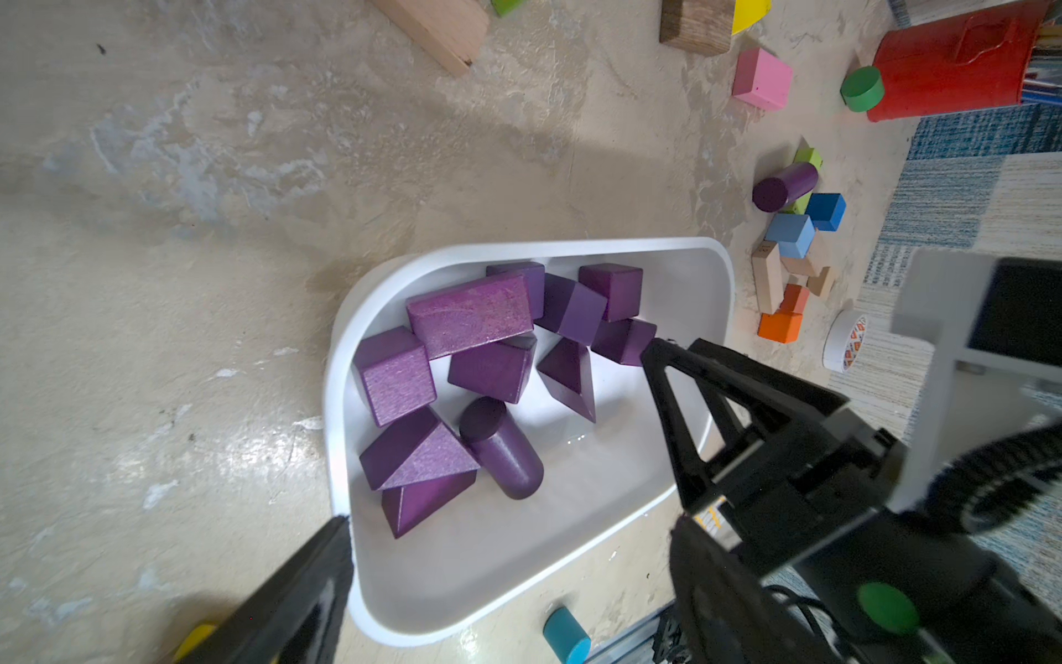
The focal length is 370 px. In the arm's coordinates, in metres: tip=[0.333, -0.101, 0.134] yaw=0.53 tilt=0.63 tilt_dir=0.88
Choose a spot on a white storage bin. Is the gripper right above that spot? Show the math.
White storage bin: at (415, 607)
Going straight down, the gripper lands at: (402, 398)
Offset right in the image ≈ -0.008 m, after correcting for the viewing angle (in raw pixels, the point is right of the landing spot)
Offset up in the image ≈ -0.088 m
Image right, in the arm's axes = (cos(yaw), sin(yaw)) = (cos(0.53), sin(0.53)) = (0.863, 0.506)
Image up, in the arm's axes = (-sin(yaw), cos(yaw)) = (-0.506, 0.863)
Move = offset right · image right + offset up · image up = -0.008 · (0.863, 0.506) + (-0.088) · (-0.506, 0.863) = (0.038, -0.080) m
Goal = tip + move = (0.333, -0.101) + (0.038, -0.080) = (0.371, -0.181) m
Length of the move = √(0.038² + (-0.080)²) = 0.089 m
Lined up (within 0.02 m)? 0.089 ≥ 0.02, so no
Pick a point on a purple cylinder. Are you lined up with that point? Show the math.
Purple cylinder: at (499, 446)
Going straight down, the gripper lands at: (402, 398)
Offset right in the image ≈ 0.050 m
Offset up in the image ≈ -0.041 m
Image right, in the arm's axes = (cos(yaw), sin(yaw)) = (cos(0.53), sin(0.53)) = (0.863, 0.506)
Image up, in the arm's axes = (-sin(yaw), cos(yaw)) = (-0.506, 0.863)
Move = offset right · image right + offset up · image up = 0.050 · (0.863, 0.506) + (-0.041) · (-0.506, 0.863) = (0.064, -0.010) m
Goal = tip + move = (0.333, -0.101) + (0.064, -0.010) = (0.397, -0.111) m
Length of the move = √(0.064² + (-0.010)²) = 0.065 m
Lined up (within 0.02 m)? 0.065 ≥ 0.02, so no
